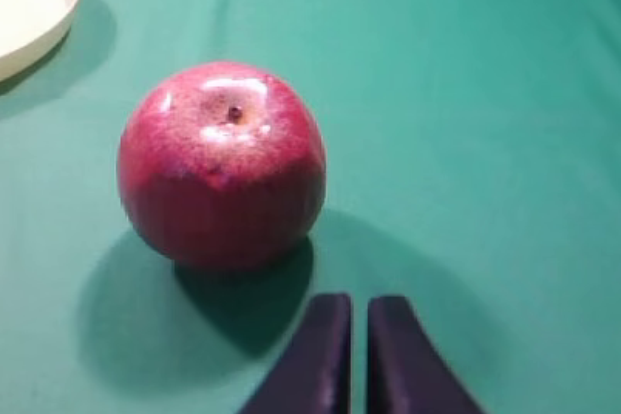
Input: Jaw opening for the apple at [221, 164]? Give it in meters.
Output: The span of the apple at [221, 164] from edge to edge is 0.076 m.
